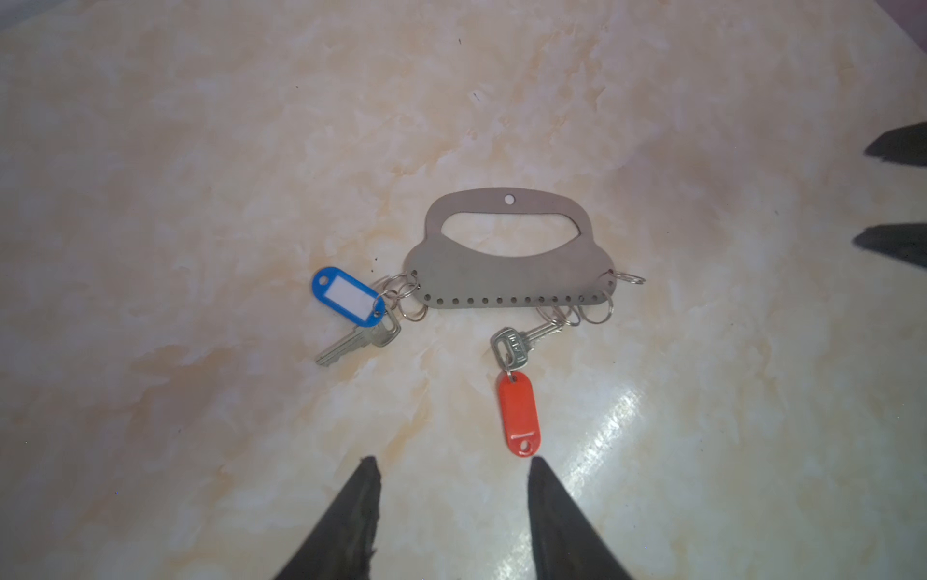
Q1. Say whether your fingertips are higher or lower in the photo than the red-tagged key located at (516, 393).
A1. Lower

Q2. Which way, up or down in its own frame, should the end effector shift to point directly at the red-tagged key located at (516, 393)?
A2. Down

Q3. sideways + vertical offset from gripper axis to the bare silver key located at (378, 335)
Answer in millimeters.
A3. 43 millimeters to the left and 28 millimeters down

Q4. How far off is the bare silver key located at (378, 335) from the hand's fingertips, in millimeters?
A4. ~122 millimeters

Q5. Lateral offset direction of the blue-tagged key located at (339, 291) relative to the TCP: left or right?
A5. Left

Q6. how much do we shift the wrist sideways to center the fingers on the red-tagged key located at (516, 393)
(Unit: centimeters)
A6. 4.4 centimeters to the right

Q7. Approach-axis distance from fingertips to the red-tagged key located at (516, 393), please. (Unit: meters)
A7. ~0.097 meters

